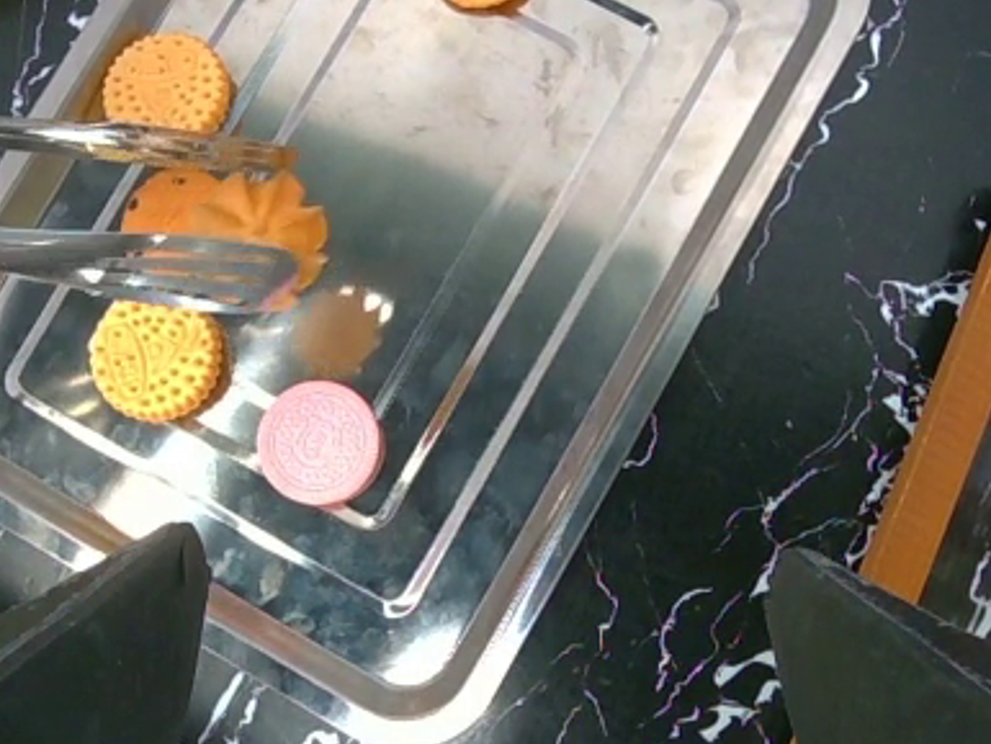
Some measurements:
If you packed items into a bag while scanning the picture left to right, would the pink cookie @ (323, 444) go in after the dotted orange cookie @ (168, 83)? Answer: yes
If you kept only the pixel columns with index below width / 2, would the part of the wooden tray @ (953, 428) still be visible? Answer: no
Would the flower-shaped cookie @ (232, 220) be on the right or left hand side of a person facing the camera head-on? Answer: right
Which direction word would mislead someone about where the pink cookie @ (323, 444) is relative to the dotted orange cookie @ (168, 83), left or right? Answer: left
